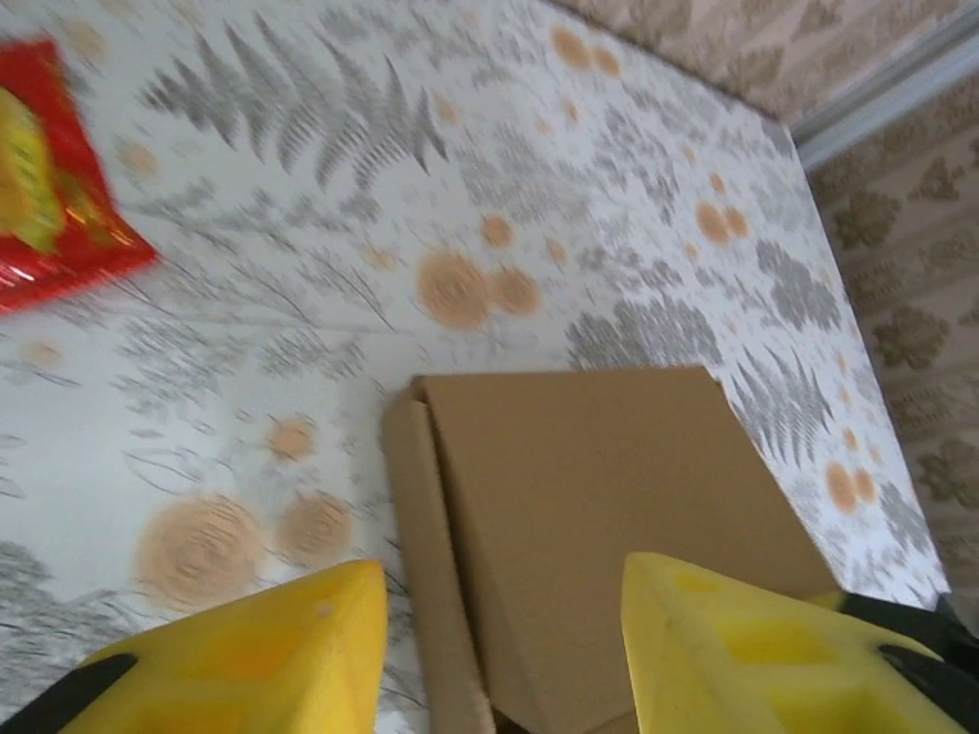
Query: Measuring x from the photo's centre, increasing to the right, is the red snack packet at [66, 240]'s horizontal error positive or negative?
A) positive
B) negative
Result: B) negative
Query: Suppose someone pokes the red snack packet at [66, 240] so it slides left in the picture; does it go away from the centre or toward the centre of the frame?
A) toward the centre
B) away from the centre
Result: B) away from the centre
